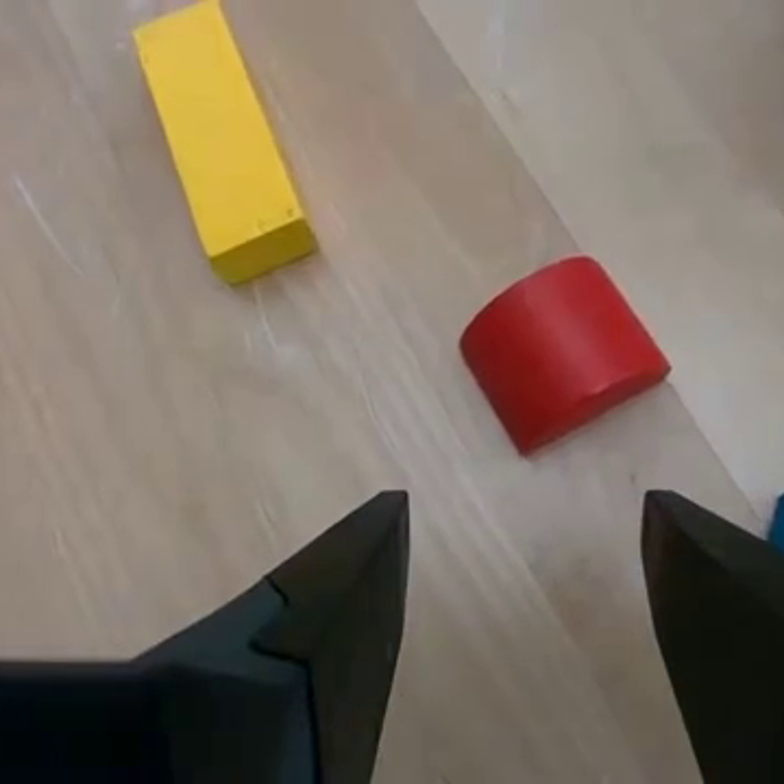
Am I to the right of the yellow bar at <223, 133>, meaning I should slide left? Answer yes or no.

yes

How far ahead of your fingertips is the yellow bar at <223, 133>, counting only the way the gripper faces? Answer in a sentence.

Ignoring sideways offset, the yellow bar at <223, 133> is ahead of the fingertips along the gripper's pointing direction by 0.086 m.

